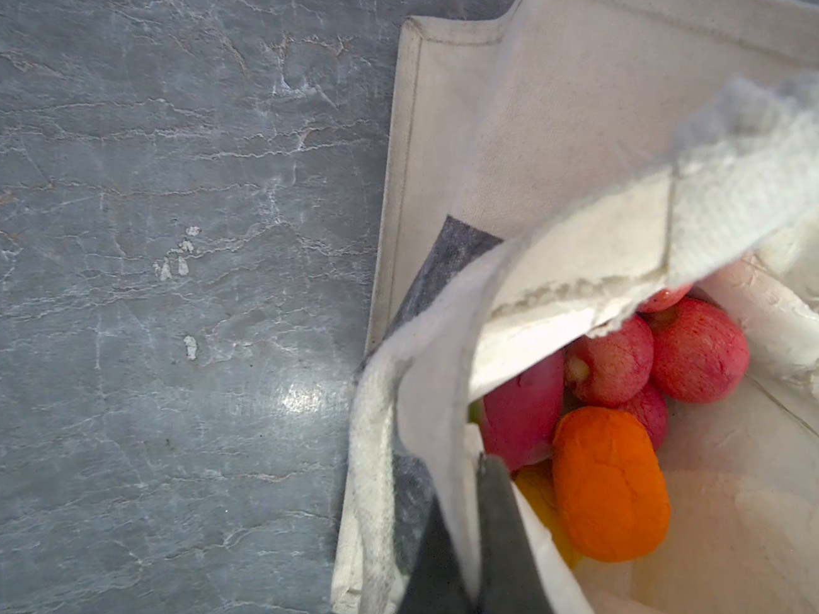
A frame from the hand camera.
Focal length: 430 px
**Where should a text box go to avoid covering the orange fruit at pixel <612, 482>, left or right?**
left

**Which way should the orange fruit at pixel <612, 482> be pushed to move it toward the nearest side edge of the photo, right or left?**
right

